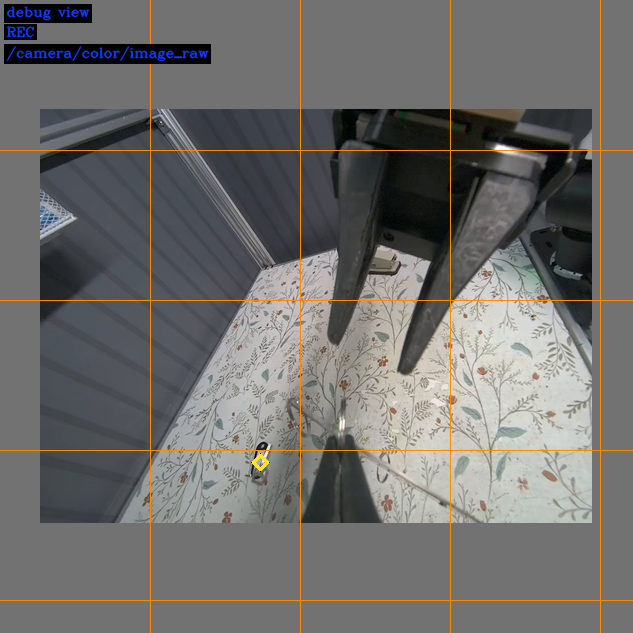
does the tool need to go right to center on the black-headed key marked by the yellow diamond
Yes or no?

no

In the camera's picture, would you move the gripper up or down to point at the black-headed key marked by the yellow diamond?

down

